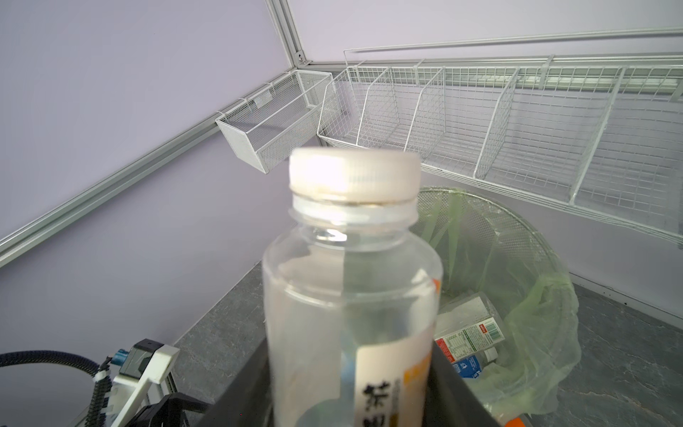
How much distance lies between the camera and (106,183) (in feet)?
1.518

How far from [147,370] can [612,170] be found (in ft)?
2.259

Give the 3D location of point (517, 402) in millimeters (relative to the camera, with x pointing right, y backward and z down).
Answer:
(137, -191, 147)

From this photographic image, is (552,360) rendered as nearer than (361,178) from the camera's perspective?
No

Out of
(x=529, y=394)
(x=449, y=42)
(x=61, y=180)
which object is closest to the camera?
(x=529, y=394)

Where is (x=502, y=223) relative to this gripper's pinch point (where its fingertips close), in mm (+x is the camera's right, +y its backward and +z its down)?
(217, -235, -28)

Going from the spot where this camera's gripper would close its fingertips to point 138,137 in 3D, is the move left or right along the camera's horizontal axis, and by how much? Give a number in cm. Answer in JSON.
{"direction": "left", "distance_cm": 42.6}

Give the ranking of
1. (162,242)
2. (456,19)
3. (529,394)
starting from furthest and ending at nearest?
(162,242) → (456,19) → (529,394)

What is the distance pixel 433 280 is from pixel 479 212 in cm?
32.9

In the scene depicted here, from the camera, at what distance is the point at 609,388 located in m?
0.385

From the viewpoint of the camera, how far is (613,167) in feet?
1.204

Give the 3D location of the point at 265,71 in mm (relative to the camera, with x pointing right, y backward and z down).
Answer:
(-211, -639, -336)

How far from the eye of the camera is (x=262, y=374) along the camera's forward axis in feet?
0.231

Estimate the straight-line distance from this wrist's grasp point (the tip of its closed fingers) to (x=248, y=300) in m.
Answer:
0.672

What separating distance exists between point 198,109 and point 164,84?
7.3 centimetres

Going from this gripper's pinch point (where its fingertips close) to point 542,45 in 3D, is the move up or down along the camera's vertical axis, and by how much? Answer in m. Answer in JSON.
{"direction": "up", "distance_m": 0.259}

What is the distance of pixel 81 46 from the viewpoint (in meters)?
0.406

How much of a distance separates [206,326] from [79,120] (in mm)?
514

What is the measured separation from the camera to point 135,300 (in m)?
0.569

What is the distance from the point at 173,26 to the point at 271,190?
418 mm

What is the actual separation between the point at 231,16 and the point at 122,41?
0.220 metres

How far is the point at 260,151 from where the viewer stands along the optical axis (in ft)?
1.694

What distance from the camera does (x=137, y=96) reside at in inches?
18.71

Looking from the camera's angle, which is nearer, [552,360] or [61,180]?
[552,360]

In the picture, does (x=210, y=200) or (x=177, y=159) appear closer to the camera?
(x=177, y=159)

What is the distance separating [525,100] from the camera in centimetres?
38.8

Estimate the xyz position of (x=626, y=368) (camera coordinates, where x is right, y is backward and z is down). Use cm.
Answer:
(46.4, -39.5, 25.3)
